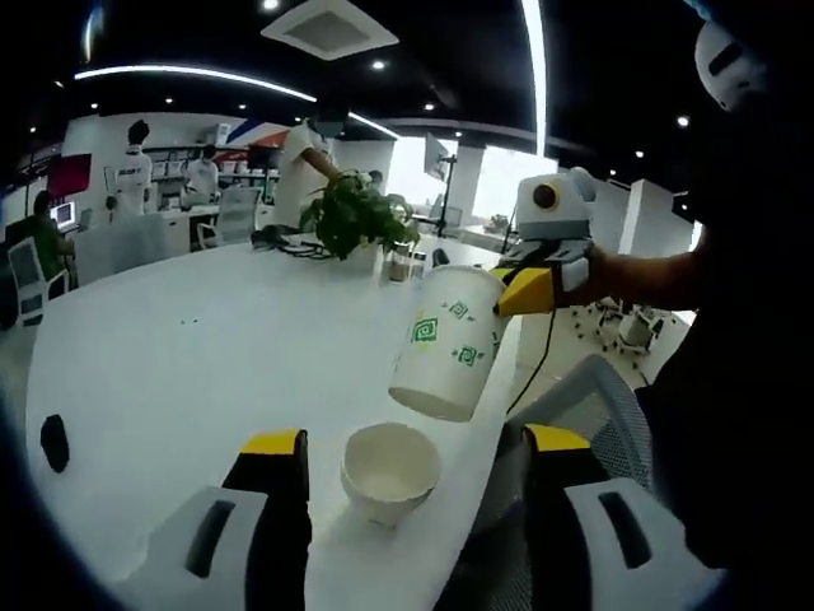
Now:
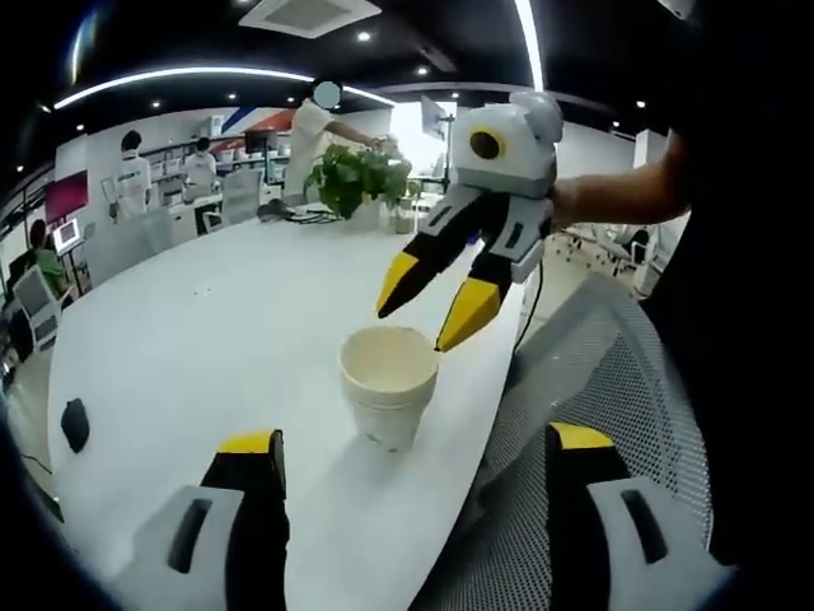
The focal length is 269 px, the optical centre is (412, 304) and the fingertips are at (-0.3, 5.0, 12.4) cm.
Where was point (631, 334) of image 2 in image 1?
[623, 424]
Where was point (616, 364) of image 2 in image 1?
[605, 449]
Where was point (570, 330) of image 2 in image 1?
[563, 409]
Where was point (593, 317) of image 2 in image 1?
[587, 401]
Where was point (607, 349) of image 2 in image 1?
[597, 432]
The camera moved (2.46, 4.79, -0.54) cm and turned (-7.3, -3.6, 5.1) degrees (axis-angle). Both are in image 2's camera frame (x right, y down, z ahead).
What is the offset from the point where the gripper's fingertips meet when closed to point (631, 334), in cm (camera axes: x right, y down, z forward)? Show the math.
In image 1: (623, 424)
Lens distortion: too large to triangulate
Depth ≈ 19.0 cm
Right of the camera ≈ 20.6 cm
Down from the camera ≈ 2.8 cm
Offset = (right, down, depth) - fingertips = (20.6, 2.8, 19.0) - (-0.3, 5.0, 12.4) = (20.9, -2.2, 6.6) cm
Would the fingertips close on that exact spot? no
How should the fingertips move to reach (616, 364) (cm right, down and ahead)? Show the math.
In image 1: (605, 449)
Lens distortion: too large to triangulate
Depth ≈ 20.4 cm
Right of the camera ≈ 20.0 cm
Down from the camera ≈ 5.9 cm
Offset = (right, down, depth) - fingertips = (20.0, 5.9, 20.4) - (-0.3, 5.0, 12.4) = (20.3, 0.9, 8.0) cm
Would the fingertips close on that exact spot? no
